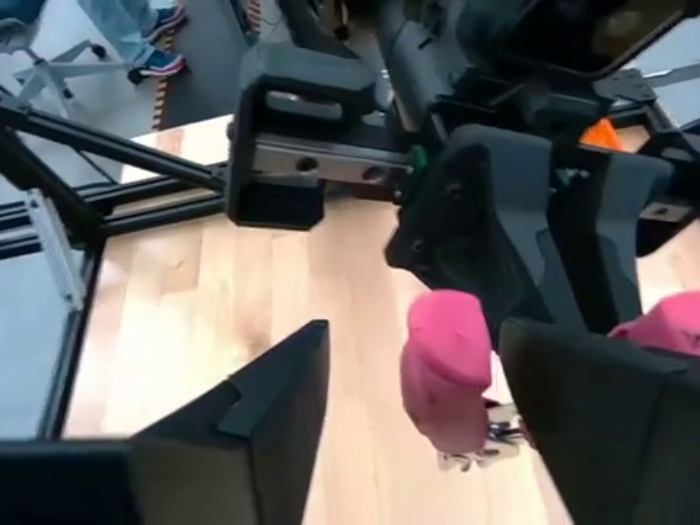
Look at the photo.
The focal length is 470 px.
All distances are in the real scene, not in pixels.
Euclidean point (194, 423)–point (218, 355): 49 centimetres
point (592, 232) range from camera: 14 centimetres
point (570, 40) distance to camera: 14 centimetres
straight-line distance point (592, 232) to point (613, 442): 9 centimetres
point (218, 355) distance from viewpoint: 53 centimetres
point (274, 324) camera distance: 53 centimetres
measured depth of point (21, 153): 54 centimetres
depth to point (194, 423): 6 centimetres
